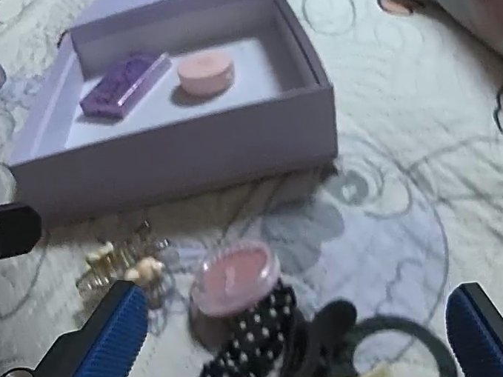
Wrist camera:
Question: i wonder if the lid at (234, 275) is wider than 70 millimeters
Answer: no

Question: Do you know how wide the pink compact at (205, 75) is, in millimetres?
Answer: 47 millimeters

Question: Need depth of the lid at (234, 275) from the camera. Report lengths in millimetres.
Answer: 240 millimeters

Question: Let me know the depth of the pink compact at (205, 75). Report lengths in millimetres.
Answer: 369 millimeters

